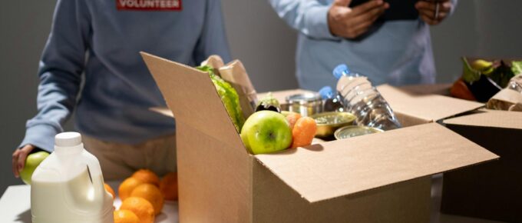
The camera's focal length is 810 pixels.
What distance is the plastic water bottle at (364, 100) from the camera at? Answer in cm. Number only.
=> 152.6
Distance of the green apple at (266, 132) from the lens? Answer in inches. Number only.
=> 48.9
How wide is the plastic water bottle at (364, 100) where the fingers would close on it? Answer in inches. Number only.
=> 2.7
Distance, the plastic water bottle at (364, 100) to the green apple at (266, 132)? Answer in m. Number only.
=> 0.344
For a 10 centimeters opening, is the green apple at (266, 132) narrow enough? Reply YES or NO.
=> YES
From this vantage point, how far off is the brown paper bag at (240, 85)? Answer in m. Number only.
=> 1.478
